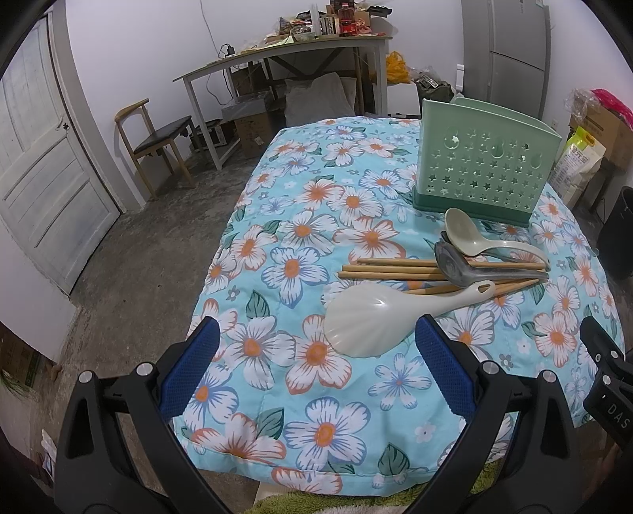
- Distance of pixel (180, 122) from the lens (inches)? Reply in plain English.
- Along the camera's viewing axis, pixel (180, 122) is 50.3 inches out.
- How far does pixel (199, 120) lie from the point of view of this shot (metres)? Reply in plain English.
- The range from the camera to pixel (199, 120) is 1.254 metres.
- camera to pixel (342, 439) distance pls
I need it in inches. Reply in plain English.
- Along the camera's viewing axis, pixel (342, 439) is 5.6 inches out.
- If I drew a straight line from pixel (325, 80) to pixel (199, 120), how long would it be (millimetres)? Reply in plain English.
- Measured in 3D, the distance from pixel (325, 80) to pixel (199, 120) is 888 millimetres.
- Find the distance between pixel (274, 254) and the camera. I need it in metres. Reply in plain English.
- Pixel (274, 254) is at a depth of 0.252 metres.
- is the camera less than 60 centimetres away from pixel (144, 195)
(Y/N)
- N
